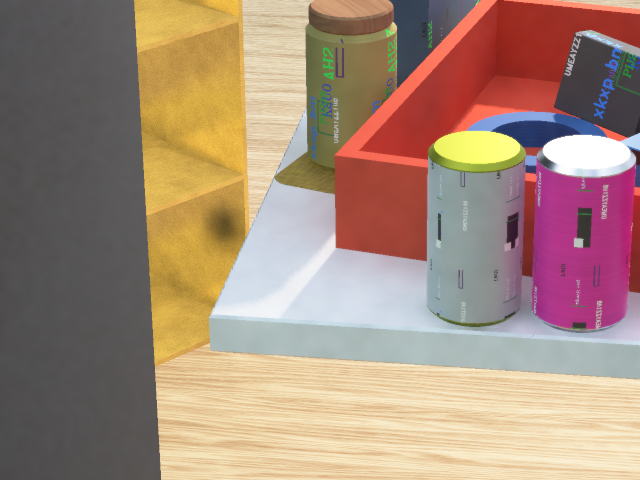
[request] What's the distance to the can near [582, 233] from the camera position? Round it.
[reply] 1.3 m.
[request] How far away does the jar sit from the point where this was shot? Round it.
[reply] 1.5 m.
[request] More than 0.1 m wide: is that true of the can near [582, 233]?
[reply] No.
